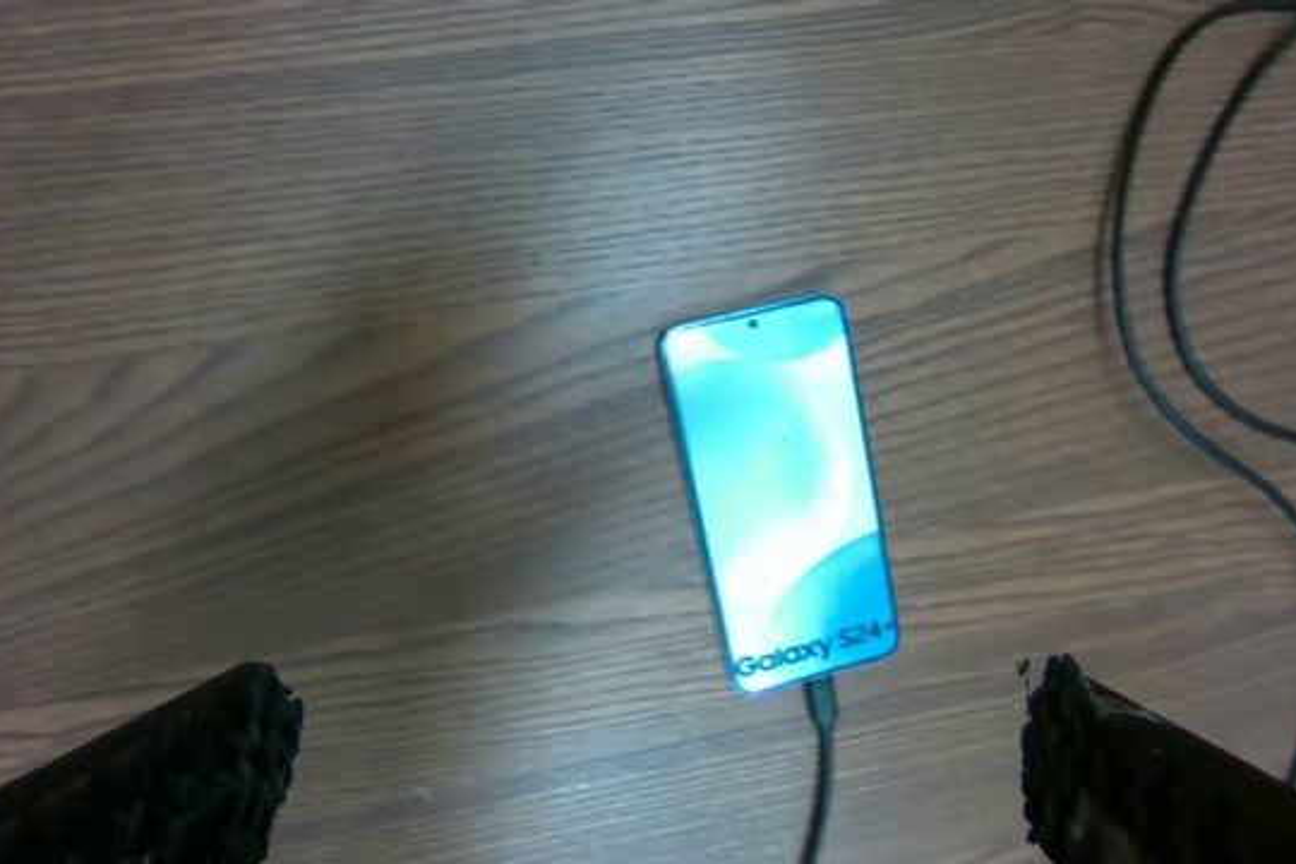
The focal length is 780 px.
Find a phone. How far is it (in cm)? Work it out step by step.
Pixel: (759, 380)
Edge pixels: (746, 309), (826, 675)
Size in pixels = sqrt((826 - 746)^2 + (675 - 309)^2) = 375 px
Actual size ≈ 15.8 cm
Distance = focal length * actual size / size in pixels = 780 * 15.8 / 375 = 32.9 cm
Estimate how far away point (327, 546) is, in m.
0.30
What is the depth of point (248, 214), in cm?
27.6
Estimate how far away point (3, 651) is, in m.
0.29
